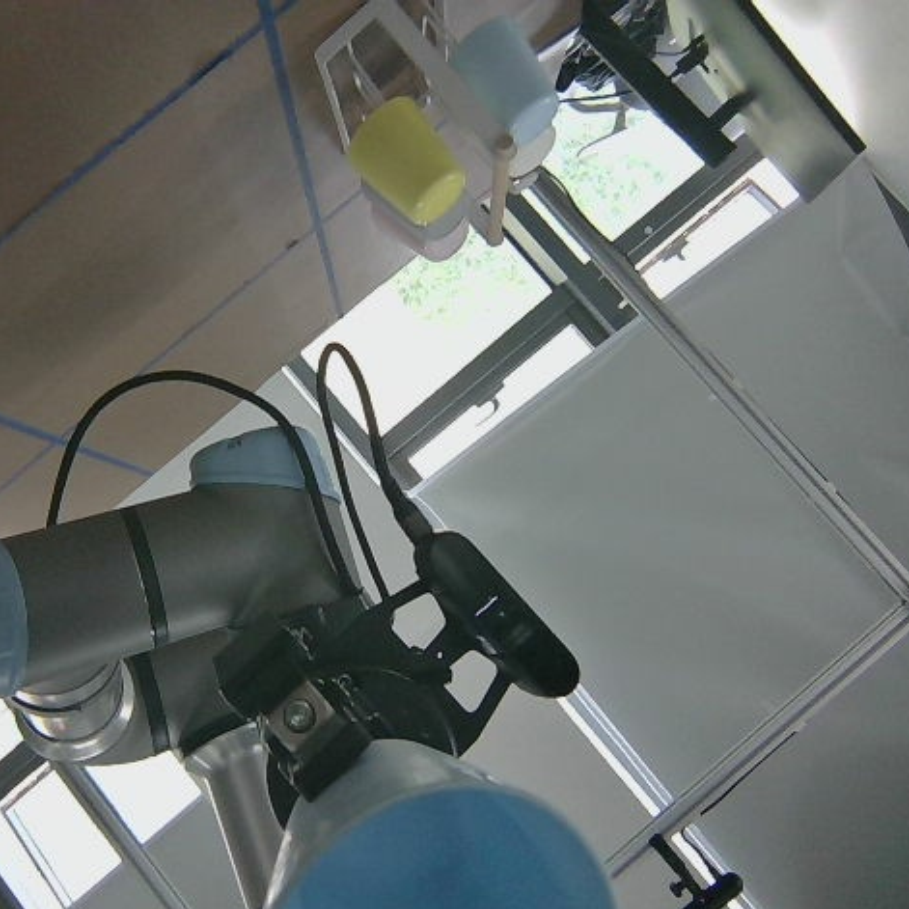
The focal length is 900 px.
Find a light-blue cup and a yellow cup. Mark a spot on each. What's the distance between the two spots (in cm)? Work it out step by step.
Light-blue cup: at (495, 58), depth ≈ 74.1 cm
Yellow cup: at (400, 155), depth ≈ 73.9 cm
Offset in the image plane ≈ 11.2 cm
Depth offset = 74.1 - 73.9 = 0.2 cm
Distance = sqrt(offset in the image plane^2 + depth offset^2) = sqrt(11.2^2 + 0.2^2) = 11.2 cm
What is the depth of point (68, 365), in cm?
90.7
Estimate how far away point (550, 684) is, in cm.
37.1
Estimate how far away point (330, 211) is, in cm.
105.2
